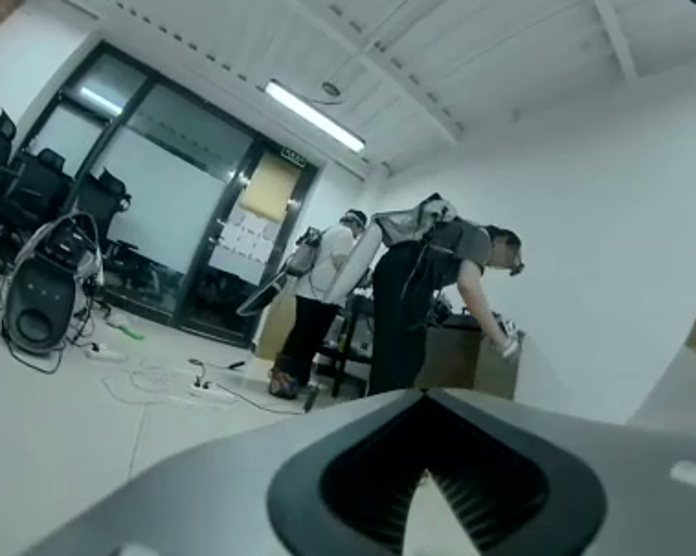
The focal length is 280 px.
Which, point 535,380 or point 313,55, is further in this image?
point 313,55

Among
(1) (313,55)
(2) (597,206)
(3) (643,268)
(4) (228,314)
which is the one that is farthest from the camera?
(4) (228,314)

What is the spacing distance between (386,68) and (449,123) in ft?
2.874

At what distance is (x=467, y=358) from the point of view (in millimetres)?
1251

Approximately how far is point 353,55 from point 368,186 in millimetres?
1859

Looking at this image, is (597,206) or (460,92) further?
(460,92)

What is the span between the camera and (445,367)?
134.5 centimetres

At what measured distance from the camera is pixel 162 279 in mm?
2893

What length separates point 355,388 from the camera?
249.5cm

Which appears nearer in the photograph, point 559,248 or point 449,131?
point 559,248

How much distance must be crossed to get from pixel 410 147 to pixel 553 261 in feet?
7.851

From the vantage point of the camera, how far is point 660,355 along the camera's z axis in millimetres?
765

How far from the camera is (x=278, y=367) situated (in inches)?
70.21

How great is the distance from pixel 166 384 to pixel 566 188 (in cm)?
258.5

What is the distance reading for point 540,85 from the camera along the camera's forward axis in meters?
1.715

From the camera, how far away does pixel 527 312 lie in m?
1.460

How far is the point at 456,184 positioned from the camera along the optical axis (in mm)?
2429

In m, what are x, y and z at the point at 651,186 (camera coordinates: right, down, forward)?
(1.696, -0.518, 0.939)

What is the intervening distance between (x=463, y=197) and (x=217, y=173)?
2.844 m

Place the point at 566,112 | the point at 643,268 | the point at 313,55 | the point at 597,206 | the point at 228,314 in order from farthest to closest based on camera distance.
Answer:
the point at 228,314, the point at 313,55, the point at 566,112, the point at 597,206, the point at 643,268

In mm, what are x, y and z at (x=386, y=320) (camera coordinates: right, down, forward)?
(152, 172, 1108)

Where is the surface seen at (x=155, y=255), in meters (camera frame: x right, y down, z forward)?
(-2.108, -0.209, 2.856)

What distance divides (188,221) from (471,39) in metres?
3.363
